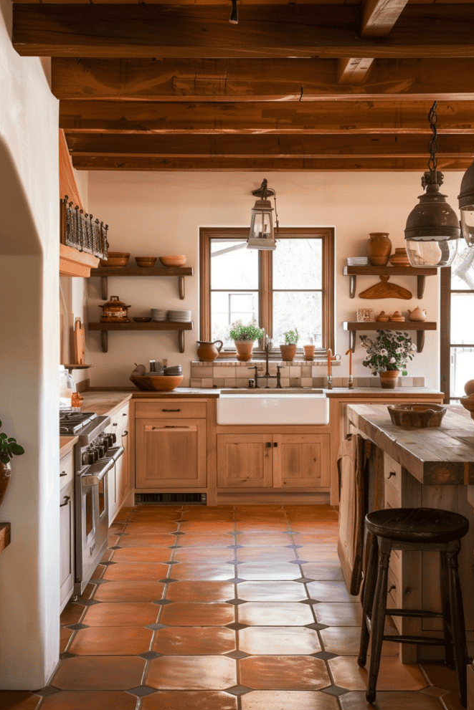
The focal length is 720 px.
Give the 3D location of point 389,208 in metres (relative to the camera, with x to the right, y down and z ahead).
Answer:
(1.43, -1.37, 6.73)

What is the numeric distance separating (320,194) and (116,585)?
4069 mm

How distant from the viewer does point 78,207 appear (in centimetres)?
419

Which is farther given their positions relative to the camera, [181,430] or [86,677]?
[181,430]

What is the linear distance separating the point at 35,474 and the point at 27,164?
1.24 meters

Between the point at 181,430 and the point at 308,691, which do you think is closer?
the point at 308,691

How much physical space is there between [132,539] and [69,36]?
3.54 metres

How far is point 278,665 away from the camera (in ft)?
10.4

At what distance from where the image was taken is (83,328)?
658cm

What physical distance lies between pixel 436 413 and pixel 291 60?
1.81 meters

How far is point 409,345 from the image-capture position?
263 inches

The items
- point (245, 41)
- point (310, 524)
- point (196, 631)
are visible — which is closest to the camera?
point (245, 41)

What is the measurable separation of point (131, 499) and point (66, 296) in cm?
178

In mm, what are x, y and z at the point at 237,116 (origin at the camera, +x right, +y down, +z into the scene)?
(4, -1463, 4410)

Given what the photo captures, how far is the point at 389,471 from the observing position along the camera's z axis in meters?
3.43

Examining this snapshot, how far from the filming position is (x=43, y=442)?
301 centimetres

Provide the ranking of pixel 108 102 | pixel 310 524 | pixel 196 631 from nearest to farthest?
1. pixel 196 631
2. pixel 108 102
3. pixel 310 524

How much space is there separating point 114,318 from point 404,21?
4340 millimetres

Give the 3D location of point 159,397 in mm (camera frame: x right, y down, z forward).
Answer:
(-655, 358, 6105)

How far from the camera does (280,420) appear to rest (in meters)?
6.04

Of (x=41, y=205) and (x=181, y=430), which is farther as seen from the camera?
(x=181, y=430)

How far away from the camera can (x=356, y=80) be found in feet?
10.6

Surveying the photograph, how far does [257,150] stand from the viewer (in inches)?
213
